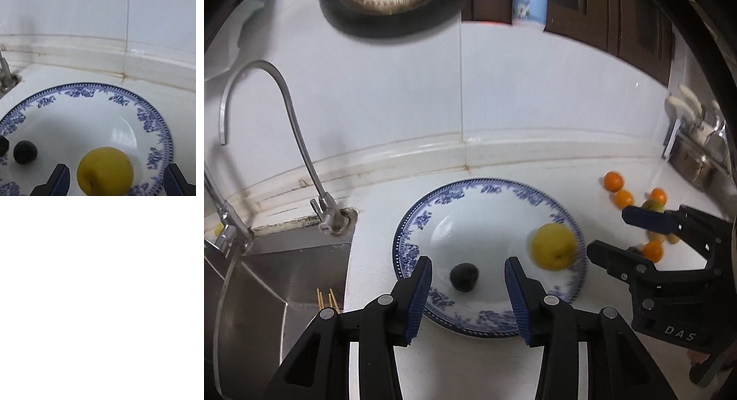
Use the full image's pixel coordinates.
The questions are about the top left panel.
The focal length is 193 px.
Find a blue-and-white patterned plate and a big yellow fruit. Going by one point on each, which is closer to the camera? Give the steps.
Blue-and-white patterned plate: at (154, 124), depth: about 23.3 cm
Big yellow fruit: at (104, 173), depth: about 14.7 cm
Depths: 14.7 < 23.3
Closer to the camera: big yellow fruit
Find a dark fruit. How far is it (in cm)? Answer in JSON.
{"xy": [25, 151], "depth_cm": 18.6}
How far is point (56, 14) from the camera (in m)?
0.31
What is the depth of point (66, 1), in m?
0.29
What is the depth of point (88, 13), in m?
0.30
